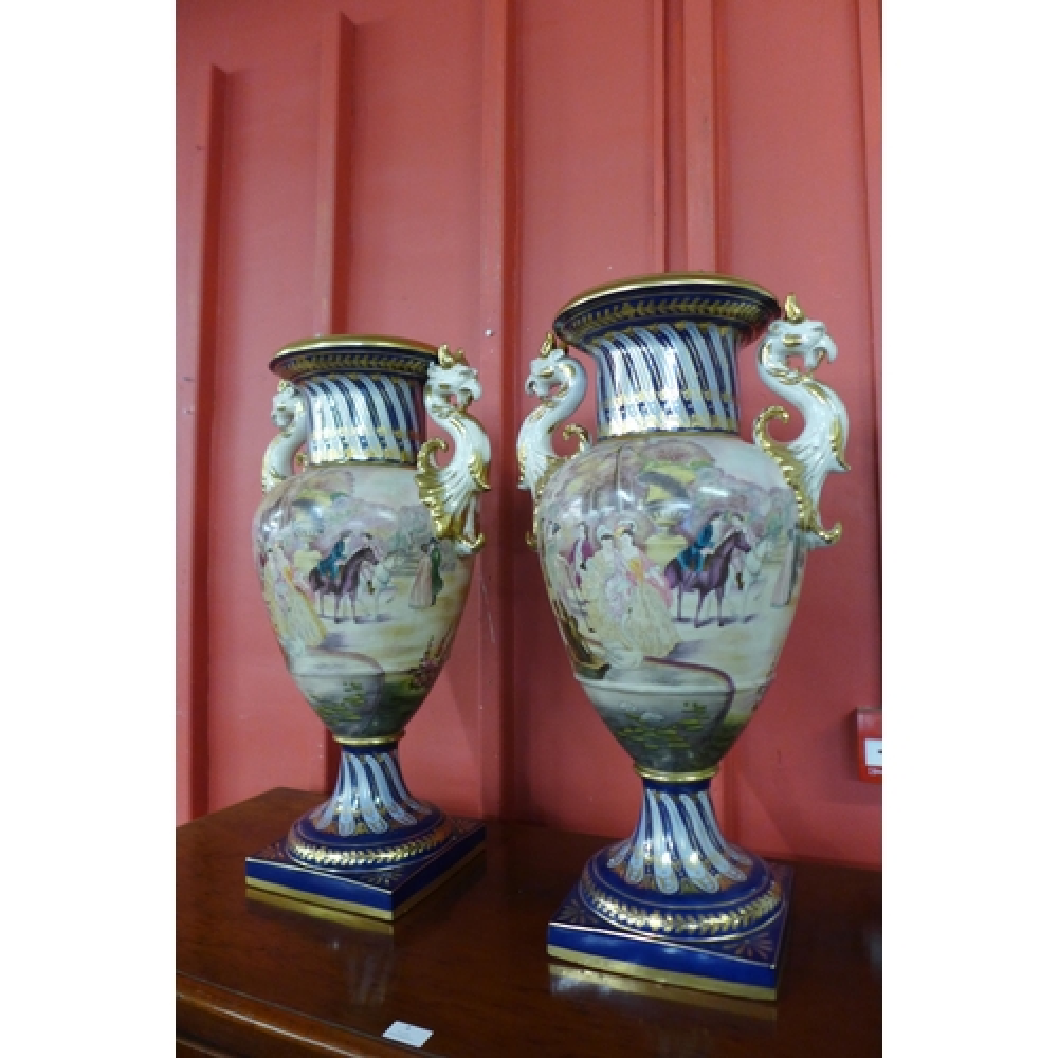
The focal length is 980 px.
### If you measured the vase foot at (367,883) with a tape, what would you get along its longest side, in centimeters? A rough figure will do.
Around 24 cm.

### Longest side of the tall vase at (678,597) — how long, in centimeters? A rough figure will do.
Around 60 cm.

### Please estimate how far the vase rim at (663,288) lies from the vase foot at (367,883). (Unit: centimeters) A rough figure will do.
Around 62 cm.

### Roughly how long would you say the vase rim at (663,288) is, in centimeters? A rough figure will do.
Around 19 cm.

